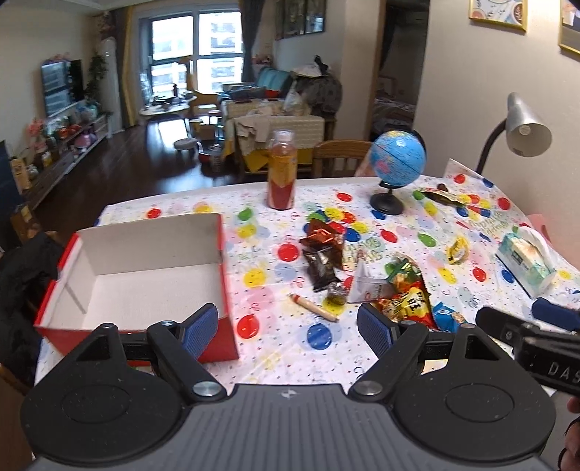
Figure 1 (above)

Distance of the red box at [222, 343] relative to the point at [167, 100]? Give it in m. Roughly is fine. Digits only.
3.8
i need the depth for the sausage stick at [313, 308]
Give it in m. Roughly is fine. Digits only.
0.4
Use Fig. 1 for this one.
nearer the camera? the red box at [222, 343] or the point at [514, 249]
red box at [222, 343]
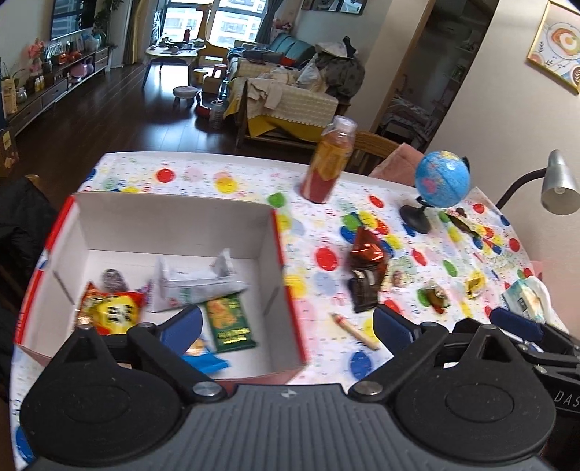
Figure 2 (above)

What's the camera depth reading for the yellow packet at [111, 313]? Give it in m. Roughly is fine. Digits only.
0.2
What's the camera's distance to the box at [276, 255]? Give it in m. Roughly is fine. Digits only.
0.3
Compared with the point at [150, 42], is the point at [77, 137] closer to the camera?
Yes.
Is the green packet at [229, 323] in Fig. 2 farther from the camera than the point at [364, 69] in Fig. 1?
No.
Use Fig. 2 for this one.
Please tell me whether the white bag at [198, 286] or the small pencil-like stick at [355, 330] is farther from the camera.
small pencil-like stick
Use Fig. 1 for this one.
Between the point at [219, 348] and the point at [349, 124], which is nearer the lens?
point at [219, 348]
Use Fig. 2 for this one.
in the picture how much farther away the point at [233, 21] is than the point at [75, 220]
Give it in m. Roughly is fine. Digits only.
3.2
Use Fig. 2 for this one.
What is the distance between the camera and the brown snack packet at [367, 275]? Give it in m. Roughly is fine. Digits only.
0.4
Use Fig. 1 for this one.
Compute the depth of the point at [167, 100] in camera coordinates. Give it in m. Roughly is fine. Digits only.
3.2
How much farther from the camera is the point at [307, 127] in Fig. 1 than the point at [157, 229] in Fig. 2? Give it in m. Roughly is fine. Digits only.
1.7
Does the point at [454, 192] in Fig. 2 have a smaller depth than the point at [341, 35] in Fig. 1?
Yes.
